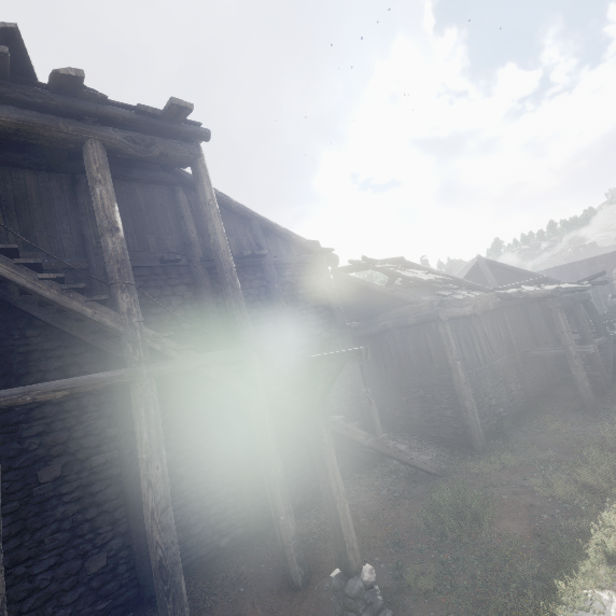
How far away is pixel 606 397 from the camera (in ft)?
47.6

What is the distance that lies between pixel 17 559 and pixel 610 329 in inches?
958

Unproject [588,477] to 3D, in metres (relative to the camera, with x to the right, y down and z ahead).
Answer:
(7.08, 4.27, 8.70)

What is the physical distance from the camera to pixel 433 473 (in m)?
10.6

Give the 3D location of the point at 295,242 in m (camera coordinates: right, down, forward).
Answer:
(-0.44, -2.36, 12.45)

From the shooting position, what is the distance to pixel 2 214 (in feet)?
25.0

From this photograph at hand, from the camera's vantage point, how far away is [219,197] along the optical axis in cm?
1090

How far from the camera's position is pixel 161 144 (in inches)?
307

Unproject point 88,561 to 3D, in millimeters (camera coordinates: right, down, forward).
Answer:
(-4403, 5097, 6996)

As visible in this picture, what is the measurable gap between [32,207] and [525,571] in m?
12.7

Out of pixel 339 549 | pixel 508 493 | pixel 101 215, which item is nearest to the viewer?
pixel 339 549

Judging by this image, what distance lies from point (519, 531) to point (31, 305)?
11660 millimetres

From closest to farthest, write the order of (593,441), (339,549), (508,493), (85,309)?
(339,549), (85,309), (508,493), (593,441)

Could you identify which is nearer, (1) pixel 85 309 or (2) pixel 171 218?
(1) pixel 85 309

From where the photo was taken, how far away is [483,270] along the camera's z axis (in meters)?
24.0

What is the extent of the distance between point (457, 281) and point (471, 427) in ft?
25.2

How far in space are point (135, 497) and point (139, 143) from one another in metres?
7.78

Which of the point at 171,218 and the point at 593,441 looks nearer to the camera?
the point at 171,218

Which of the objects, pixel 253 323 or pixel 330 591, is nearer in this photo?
pixel 330 591

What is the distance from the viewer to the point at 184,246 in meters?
9.98

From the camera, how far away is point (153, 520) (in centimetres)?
596

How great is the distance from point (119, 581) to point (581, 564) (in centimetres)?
894

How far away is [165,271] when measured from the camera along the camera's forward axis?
9.45 m
